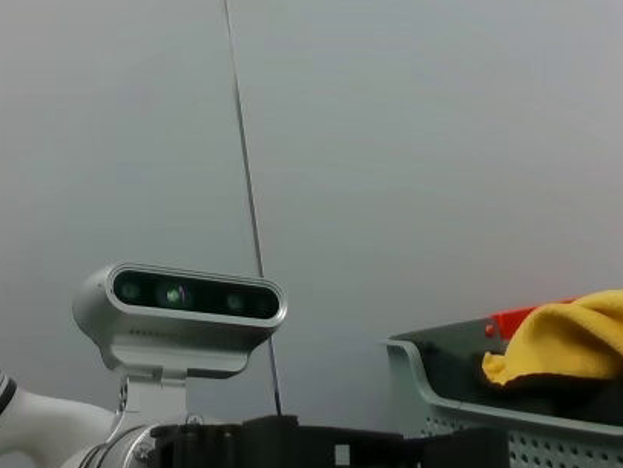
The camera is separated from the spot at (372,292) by 816 mm.
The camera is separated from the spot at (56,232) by 764 mm.
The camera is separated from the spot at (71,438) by 491 mm.
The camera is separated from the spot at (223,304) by 470 mm.
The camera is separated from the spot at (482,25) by 842 mm.
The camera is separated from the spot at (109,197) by 773 mm.
